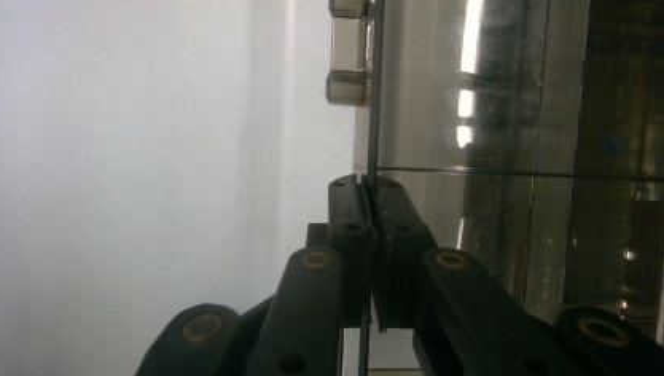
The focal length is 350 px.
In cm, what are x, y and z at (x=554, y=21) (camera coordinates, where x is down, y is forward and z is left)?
(-9.1, 18.9, -12.2)

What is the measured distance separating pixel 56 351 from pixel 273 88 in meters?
0.17

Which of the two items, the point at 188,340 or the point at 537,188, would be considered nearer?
the point at 188,340

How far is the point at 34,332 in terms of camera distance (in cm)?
17.1

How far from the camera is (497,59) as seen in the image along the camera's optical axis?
191 mm

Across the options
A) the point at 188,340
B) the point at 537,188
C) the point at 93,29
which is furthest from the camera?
the point at 537,188

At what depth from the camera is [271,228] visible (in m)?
0.18

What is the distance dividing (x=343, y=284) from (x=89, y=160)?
0.16m

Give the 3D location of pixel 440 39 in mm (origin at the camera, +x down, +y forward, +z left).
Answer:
(-80, 187, -58)

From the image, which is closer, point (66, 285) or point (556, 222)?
point (66, 285)

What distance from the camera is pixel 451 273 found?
69 millimetres

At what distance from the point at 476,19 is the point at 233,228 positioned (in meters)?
0.17

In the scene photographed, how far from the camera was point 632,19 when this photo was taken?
18.7 cm

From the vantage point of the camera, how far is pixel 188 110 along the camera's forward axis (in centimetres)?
17.2

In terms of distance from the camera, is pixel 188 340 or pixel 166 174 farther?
pixel 166 174

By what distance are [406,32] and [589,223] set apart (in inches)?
5.95

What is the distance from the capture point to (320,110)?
18.1 cm

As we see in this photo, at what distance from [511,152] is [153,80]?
7.65 inches

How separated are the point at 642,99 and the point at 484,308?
209 mm

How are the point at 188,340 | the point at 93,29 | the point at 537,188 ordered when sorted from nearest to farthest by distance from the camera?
the point at 188,340, the point at 93,29, the point at 537,188

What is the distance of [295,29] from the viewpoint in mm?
176

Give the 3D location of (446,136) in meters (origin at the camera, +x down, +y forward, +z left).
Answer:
(-0.029, 0.192, -0.063)

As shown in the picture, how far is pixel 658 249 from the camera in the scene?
0.653 feet
